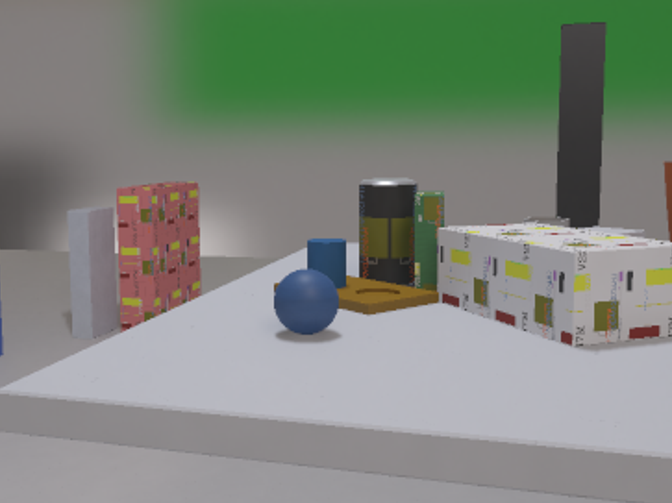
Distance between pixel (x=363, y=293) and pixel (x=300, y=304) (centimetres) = 19.8
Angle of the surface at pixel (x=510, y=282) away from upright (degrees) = 0
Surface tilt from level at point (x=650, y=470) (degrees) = 90
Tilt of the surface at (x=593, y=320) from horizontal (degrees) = 90
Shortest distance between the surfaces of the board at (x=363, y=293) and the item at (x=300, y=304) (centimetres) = 7.1
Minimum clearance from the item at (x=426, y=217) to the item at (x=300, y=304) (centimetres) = 17.6
